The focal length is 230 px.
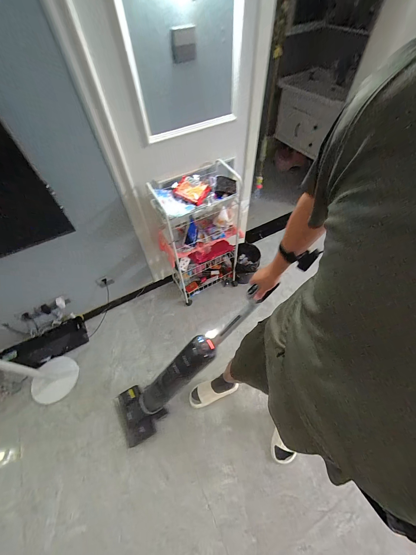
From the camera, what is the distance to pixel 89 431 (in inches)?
51.13

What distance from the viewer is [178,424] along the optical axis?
1322 millimetres

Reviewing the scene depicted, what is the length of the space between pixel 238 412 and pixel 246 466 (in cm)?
25.3

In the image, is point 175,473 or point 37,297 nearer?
point 175,473

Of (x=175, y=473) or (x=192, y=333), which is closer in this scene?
(x=175, y=473)

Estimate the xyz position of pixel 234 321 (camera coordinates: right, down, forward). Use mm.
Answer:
(116, 189, 980)

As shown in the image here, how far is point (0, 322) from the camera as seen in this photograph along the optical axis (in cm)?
142.4

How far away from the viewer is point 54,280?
1.38 meters

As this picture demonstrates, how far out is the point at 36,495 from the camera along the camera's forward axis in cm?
117.4

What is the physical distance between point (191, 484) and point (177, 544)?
225mm

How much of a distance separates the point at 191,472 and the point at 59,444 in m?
0.74

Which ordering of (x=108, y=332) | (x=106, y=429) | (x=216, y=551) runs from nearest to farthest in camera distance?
(x=216, y=551), (x=106, y=429), (x=108, y=332)

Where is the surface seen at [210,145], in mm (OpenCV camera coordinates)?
(11, -692, 1190)

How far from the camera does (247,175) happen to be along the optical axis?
4.782 ft

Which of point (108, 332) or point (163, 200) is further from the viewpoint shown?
point (108, 332)

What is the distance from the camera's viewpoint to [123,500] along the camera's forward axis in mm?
1162

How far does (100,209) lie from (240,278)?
1.07 meters

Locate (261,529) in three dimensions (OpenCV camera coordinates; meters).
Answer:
(0.255, 1.208, 1.092)

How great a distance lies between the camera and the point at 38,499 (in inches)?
45.97

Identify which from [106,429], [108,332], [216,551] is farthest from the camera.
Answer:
[108,332]

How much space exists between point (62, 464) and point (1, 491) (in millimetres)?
331

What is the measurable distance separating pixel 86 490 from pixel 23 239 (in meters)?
1.31

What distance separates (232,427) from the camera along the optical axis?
1319 millimetres
